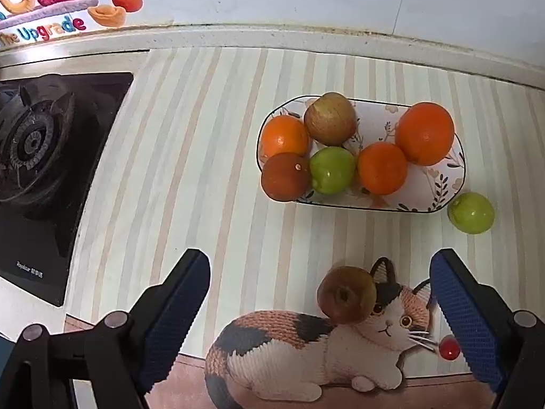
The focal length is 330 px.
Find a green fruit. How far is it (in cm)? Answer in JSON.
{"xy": [331, 164], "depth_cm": 37.2}
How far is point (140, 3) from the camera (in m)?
0.44
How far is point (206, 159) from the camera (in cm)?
43.4
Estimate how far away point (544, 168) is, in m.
0.45
